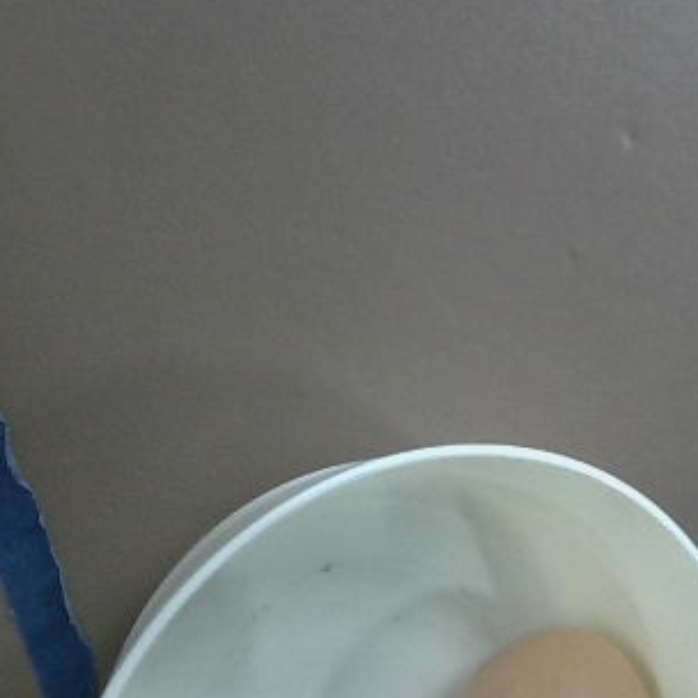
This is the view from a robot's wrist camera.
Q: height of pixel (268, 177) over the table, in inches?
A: 0.0 in
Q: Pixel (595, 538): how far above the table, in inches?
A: 0.9 in
